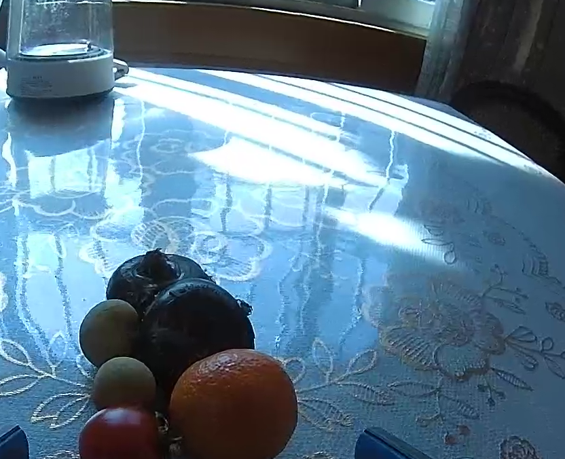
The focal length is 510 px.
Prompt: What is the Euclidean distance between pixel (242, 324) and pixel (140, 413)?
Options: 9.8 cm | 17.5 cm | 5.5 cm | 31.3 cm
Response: 5.5 cm

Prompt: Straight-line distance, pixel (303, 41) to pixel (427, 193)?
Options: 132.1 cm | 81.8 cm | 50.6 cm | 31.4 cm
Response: 81.8 cm

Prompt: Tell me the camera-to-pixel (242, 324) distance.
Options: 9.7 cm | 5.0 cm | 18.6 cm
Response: 18.6 cm

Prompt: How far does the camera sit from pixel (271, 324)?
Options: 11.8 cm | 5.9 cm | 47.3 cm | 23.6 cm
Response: 23.6 cm

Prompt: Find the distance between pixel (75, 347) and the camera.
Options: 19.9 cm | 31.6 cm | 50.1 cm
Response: 19.9 cm

